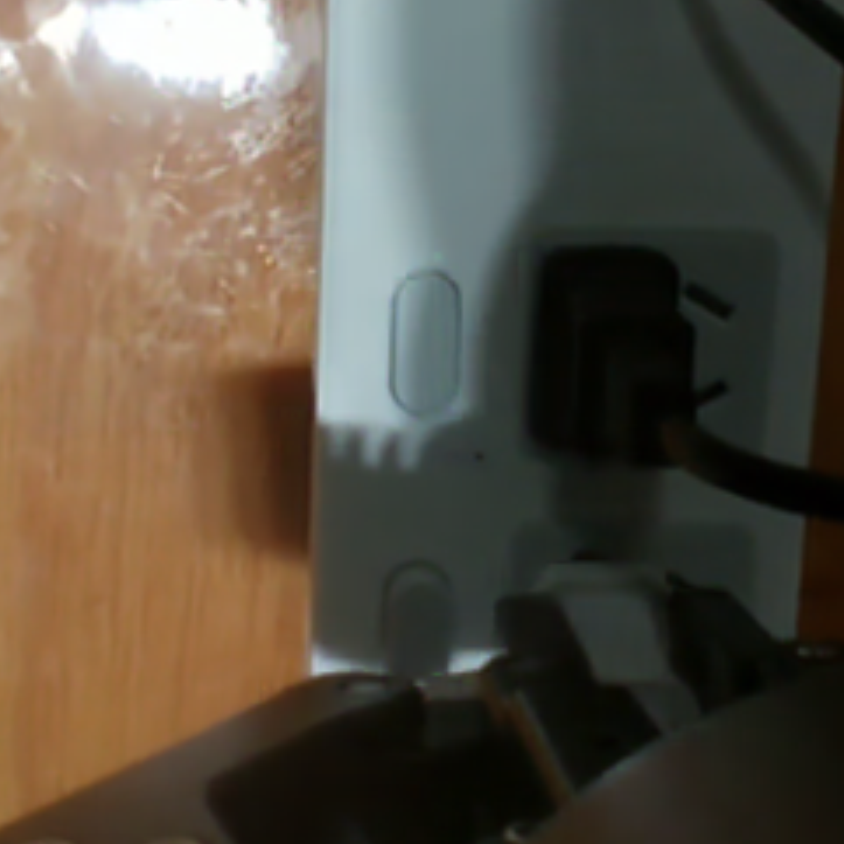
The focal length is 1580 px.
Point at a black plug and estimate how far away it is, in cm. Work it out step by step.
Position in the image: (614, 334)
Opposite edges: (604, 460), (623, 251)
Size in pixels = sqrt((623 - 604)^2 + (460 - 251)^2) = 210 px
Actual size: about 2.8 cm
Depth = focal length * actual size / size in pixels = 1580 * 2.8 / 210 = 21.1 cm
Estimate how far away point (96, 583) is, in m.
0.257
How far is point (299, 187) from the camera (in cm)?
24.5
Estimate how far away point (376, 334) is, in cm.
21.6
